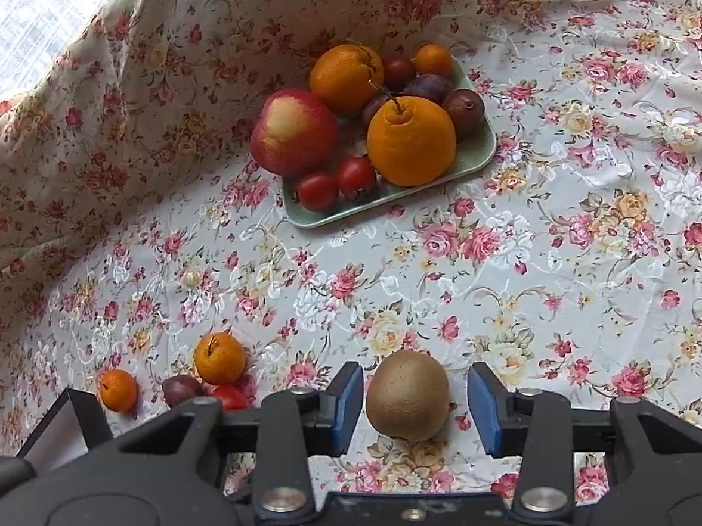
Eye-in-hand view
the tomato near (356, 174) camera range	0.346 m
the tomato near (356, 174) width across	0.032 m
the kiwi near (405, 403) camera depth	0.259 m
